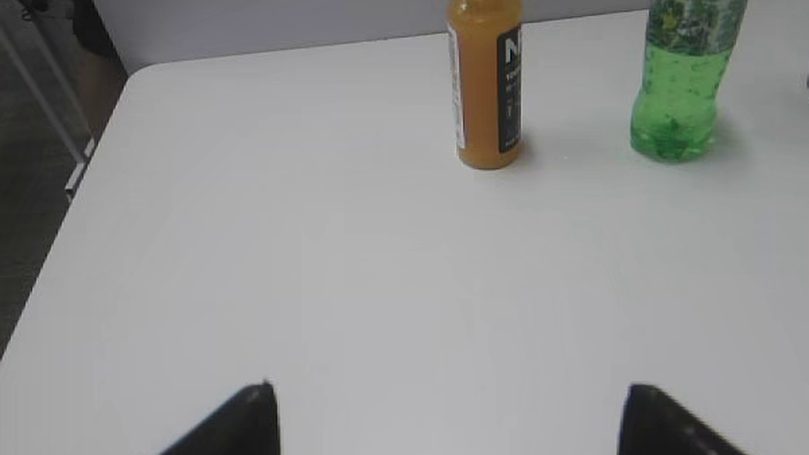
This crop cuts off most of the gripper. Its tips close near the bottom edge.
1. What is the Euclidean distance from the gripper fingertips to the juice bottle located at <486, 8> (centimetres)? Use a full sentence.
The separation between the fingertips and the juice bottle located at <486, 8> measures 33.6 cm.
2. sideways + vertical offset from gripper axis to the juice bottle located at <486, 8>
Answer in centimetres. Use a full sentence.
The in-plane displacement from the gripper axis to the juice bottle located at <486, 8> amounts to 2.7 cm to the right and 7.4 cm up.
